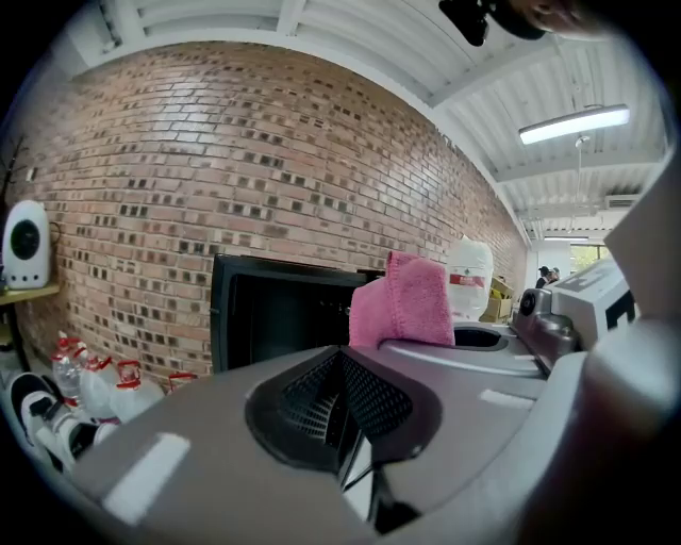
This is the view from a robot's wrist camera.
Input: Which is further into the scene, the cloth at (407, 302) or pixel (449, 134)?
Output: Pixel (449, 134)
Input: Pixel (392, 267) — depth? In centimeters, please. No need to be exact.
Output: 12 cm
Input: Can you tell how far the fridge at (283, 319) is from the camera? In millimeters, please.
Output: 611 mm
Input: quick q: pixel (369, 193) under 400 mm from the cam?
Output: No
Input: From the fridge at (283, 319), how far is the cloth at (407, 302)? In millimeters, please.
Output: 600 mm
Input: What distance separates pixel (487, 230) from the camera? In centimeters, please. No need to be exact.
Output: 149 cm
